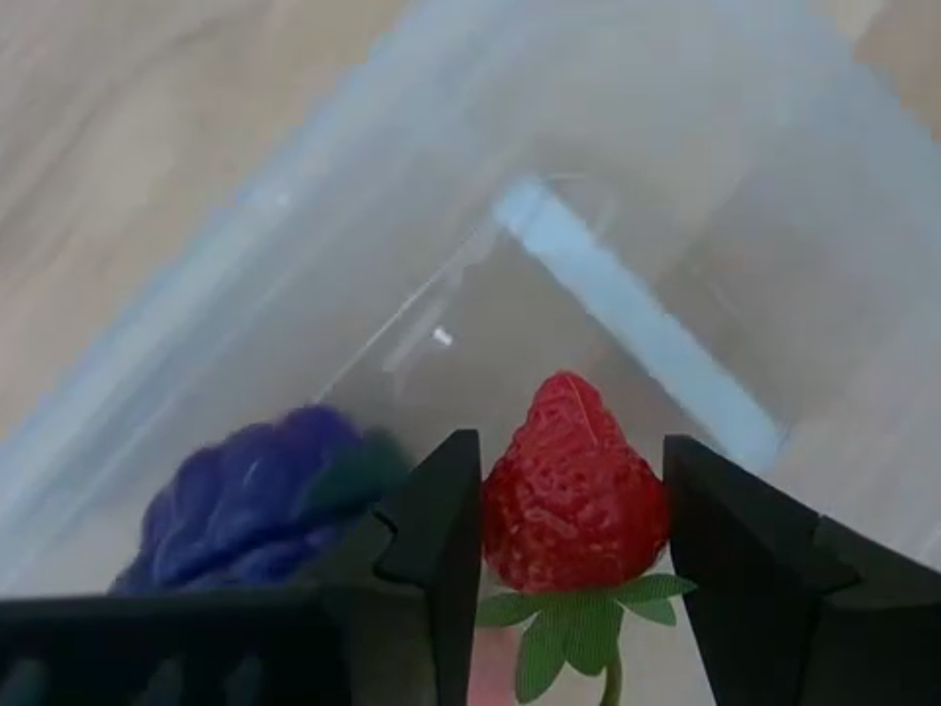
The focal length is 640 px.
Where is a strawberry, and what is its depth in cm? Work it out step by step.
Position in the image: (573, 528)
Opposite edges: (514, 436), (616, 582)
Span in the image = √((616 - 514)² + (582 - 436)²) = 178 px
Real span ≈ 2.7 cm
Depth = focal length · real span / span in the image = 640 · 2.7 / 178 = 9.7 cm
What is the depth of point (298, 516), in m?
0.092
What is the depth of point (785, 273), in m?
0.139
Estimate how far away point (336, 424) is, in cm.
11.0
